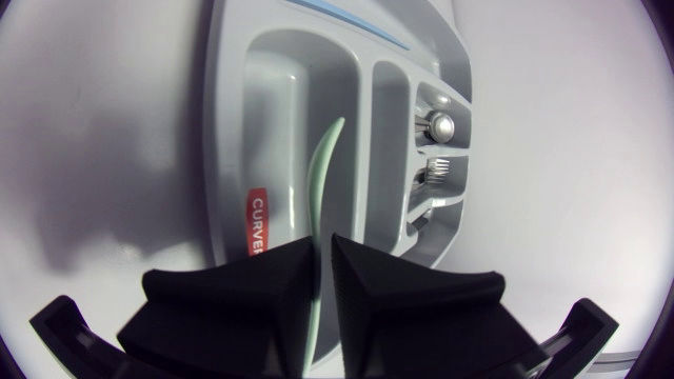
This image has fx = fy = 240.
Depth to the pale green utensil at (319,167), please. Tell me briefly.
0.092 m, roughly.
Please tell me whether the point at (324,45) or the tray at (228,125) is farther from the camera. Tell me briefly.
Looks like the point at (324,45).
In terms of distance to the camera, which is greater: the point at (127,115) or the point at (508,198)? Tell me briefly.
It's the point at (508,198).
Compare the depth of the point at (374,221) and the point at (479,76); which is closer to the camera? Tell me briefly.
The closer one is the point at (374,221).
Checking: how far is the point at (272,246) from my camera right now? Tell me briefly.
The depth is 0.128 m.
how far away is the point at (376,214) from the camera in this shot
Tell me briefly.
I'd say 0.167 m.
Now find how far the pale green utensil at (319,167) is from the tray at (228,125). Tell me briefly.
Just about 0.038 m.
